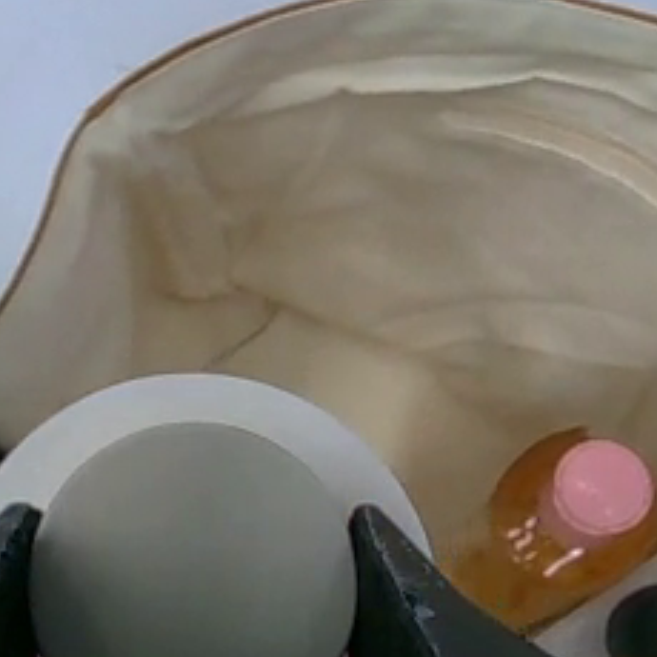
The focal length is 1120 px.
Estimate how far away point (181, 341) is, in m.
0.53
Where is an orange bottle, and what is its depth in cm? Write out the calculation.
Pixel: (561, 529)
Endpoints: (504, 476), (611, 583)
Span in the image = sqrt((611 - 504)^2 + (583 - 476)^2) = 151 px
Actual span ≈ 5.2 cm
Depth = focal length * actual span / span in the image = 1120 * 5.2 / 151 = 38.6 cm
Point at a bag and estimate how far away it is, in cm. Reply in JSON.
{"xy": [487, 221], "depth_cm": 43.1}
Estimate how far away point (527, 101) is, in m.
0.36
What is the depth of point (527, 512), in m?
0.39
